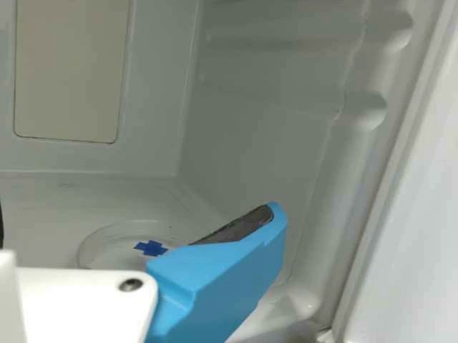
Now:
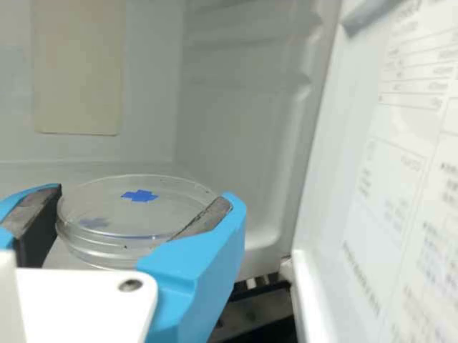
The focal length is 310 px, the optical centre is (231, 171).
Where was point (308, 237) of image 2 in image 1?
[372, 327]
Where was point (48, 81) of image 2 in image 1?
[33, 74]
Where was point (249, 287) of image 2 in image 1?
out of view
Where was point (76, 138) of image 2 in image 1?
[62, 144]
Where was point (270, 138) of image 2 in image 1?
[312, 173]
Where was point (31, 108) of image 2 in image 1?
[10, 105]
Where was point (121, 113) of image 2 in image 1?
[119, 117]
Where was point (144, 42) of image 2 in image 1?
[153, 36]
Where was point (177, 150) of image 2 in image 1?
[182, 164]
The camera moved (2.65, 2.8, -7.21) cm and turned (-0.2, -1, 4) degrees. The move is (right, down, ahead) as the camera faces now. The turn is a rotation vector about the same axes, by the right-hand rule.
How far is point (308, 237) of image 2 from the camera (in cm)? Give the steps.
Same point in image 1: (372, 327)
Lens distortion: small
Without the rotation = (372, 327) rotated by (0.2, 1, -4) degrees = (389, 316)
Disparity in x = 389 - 308 = 81 px
Pixels from centre = 389 - 231 = 158 px
Depth = (focal length × move right - pixels from centre × move ahead) / disparity = (310 × 2.65 - 158 × (-7.21)) / 81 = (821.5 - (-1139.18)) / 81 = 1960.68 / 81 = 24.2 cm
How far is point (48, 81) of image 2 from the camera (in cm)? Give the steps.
Same point in image 1: (33, 74)
Lens distortion: small
Without the rotation = (33, 74) rotated by (0.2, 1, -4) degrees = (34, 88)
Disparity in x = 34 - 48 = -14 px
Pixels from centre = 34 - 231 = -197 px
Depth = (focal length × move right - pixels from centre × move ahead) / disparity = (310 × 2.65 - (-197) × (-7.21)) / (-14) = (821.5 - 1420.37) / (-14) = -598.87 / (-14) = 42.8 cm
